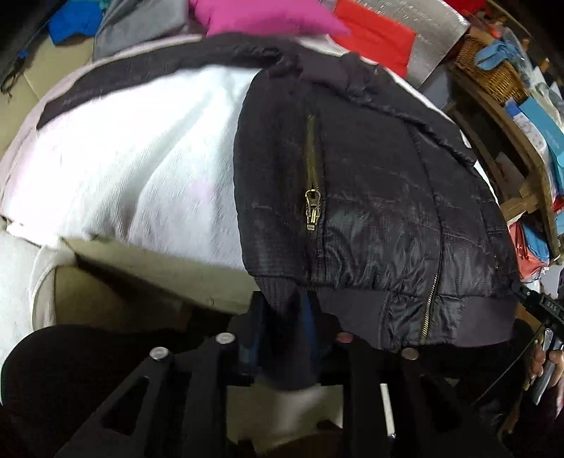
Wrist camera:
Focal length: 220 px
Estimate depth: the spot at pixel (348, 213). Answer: It's 0.159 metres away.
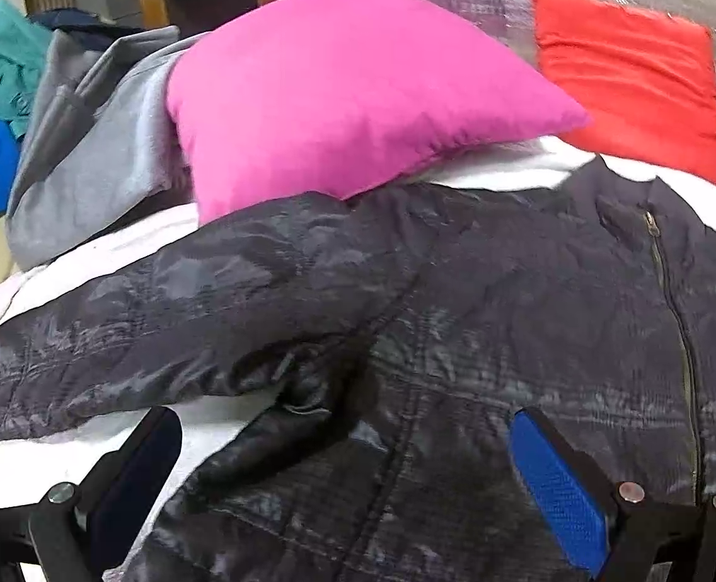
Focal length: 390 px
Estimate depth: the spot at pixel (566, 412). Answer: It's 0.166 metres away.
